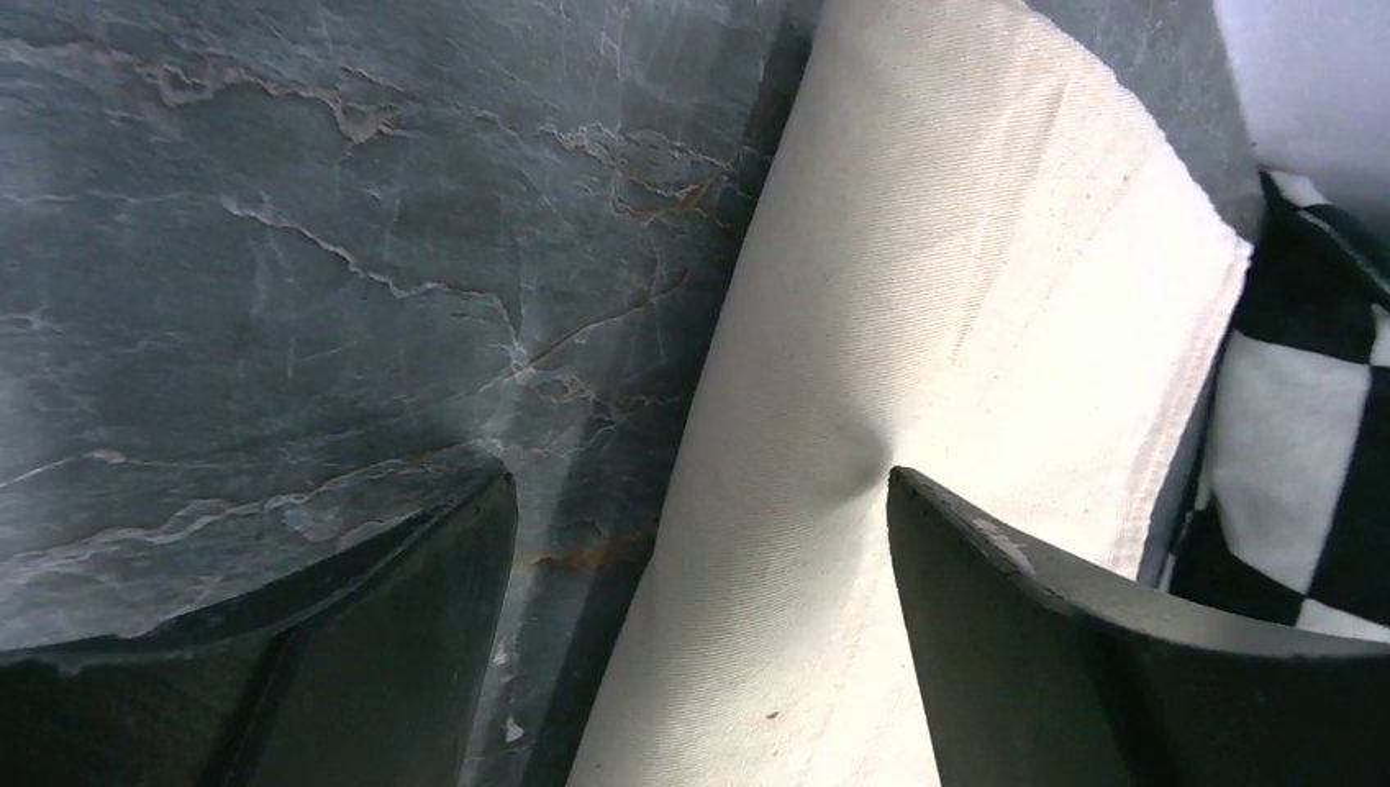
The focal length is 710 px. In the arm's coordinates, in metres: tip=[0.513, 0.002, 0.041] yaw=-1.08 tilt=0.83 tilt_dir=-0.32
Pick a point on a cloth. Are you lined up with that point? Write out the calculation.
Cloth: pixel (987, 286)
Spot straight below the gripper: (696, 484)
Error right in the picture ≈ 0.069 m
Error up in the picture ≈ 0.036 m
Picture right, in the arm's axes = (cos(yaw), sin(yaw)) = (cos(-1.08), sin(-1.08)) = (0.471, -0.882)
Picture up, in the arm's axes = (-sin(yaw), cos(yaw)) = (0.882, 0.471)
Move = error right * picture right + error up * picture up = 0.069 * (0.471, -0.882) + 0.036 * (0.882, 0.471) = (0.064, -0.044) m
Goal = tip + move = (0.513, 0.002) + (0.064, -0.044) = (0.577, -0.042) m
Distance to move = sqrt(0.064^2 + (-0.044)^2) = 0.078 m
Lined up (within 0.02 m)? 0.078 >= 0.02, so no
